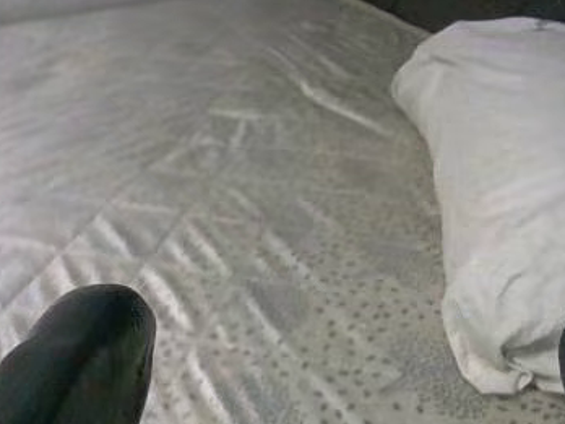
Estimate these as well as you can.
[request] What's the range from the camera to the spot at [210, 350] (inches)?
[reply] 23 in
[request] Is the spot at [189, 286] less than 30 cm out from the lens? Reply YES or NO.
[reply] NO
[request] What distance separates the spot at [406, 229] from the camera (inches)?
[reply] 29 in
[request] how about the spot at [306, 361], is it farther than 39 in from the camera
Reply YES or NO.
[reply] NO
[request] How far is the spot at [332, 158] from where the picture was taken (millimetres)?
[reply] 868 mm
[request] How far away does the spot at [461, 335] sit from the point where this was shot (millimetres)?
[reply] 539 mm
